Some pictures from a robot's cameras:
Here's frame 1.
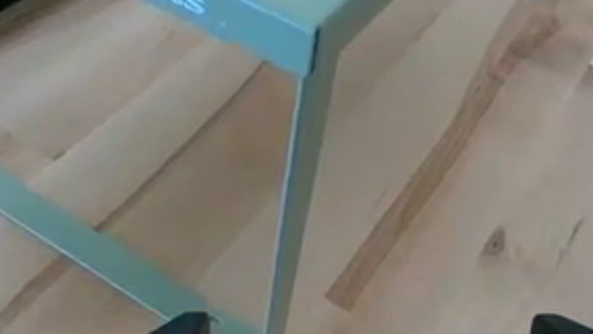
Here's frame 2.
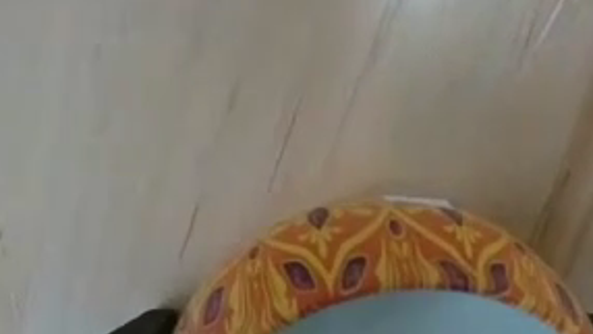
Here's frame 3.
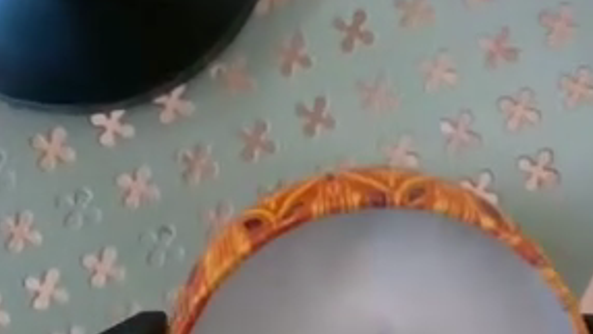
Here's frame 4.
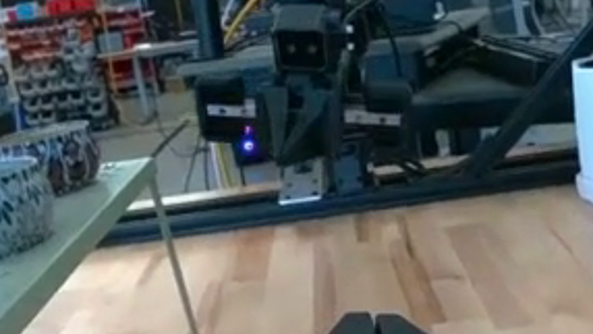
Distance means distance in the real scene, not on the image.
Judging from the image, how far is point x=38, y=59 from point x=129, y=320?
about 332.7 cm
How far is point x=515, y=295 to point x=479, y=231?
about 11.9 cm
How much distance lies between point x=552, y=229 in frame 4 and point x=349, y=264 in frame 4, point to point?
about 18.9 cm
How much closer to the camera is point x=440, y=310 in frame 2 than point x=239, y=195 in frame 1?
22.2 cm
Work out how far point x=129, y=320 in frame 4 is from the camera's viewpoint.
about 57.1 cm
